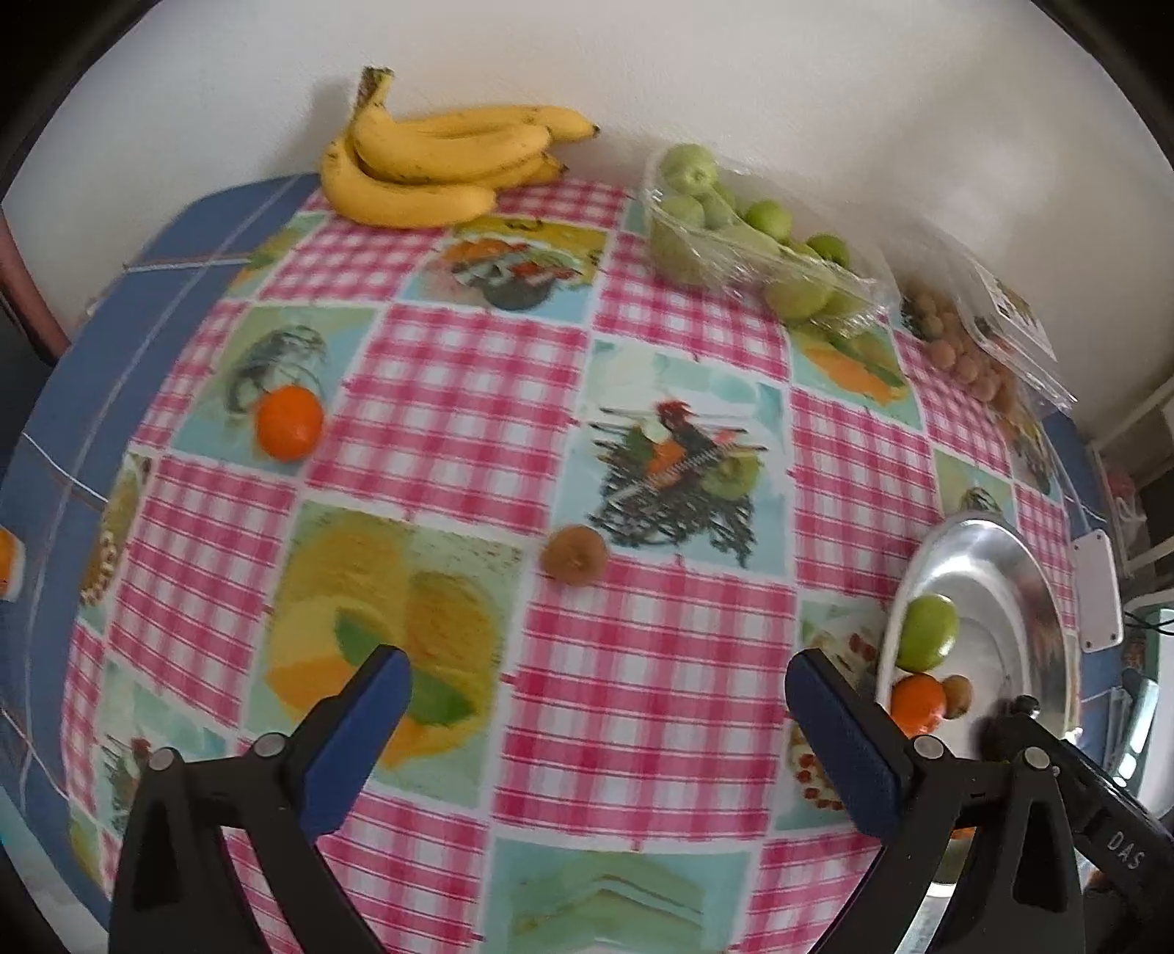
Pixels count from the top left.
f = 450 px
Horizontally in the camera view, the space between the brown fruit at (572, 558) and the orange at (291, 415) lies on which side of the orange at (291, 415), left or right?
Right.
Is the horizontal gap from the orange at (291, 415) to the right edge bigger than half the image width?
Yes.
